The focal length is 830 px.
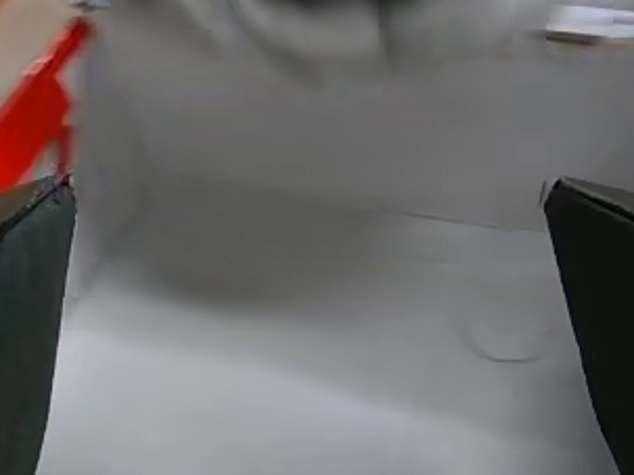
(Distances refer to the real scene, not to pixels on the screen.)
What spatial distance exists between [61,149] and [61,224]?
6.82 inches

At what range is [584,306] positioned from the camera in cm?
9.8

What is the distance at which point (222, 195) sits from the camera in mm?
301

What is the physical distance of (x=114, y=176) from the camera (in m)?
0.285

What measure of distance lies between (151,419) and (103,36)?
0.123 m

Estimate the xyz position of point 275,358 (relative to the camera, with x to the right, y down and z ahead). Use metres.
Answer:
(-0.013, 0.037, 0.256)

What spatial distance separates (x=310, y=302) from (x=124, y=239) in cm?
7.5

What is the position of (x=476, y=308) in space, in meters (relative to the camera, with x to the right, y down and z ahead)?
(0.047, 0.021, 0.255)

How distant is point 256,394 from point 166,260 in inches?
2.49

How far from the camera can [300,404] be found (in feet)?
0.805

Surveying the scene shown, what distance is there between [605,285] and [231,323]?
0.609 feet

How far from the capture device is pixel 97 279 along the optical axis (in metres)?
0.285

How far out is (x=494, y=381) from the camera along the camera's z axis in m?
0.239

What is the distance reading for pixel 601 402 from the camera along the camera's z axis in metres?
0.093

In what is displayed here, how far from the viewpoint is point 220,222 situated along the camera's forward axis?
0.294 metres

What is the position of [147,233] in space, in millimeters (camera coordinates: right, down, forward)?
(-61, -2, 296)

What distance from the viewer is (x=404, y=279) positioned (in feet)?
0.871
